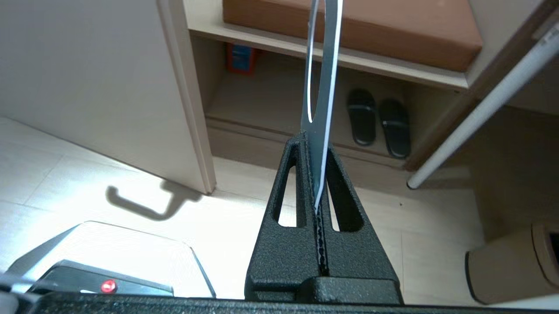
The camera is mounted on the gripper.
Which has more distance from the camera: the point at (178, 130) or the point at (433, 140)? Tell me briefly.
I think the point at (433, 140).
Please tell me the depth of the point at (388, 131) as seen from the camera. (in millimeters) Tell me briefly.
The point at (388, 131) sits about 1088 millimeters away.
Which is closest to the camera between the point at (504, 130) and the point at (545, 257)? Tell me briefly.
The point at (545, 257), I think.
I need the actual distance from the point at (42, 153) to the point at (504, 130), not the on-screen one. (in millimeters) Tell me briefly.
Roughly 1886 millimeters in a straight line.
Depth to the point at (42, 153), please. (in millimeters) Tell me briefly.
1009 millimeters, roughly.
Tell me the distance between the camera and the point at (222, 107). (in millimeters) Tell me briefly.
I'd say 1106 millimeters.
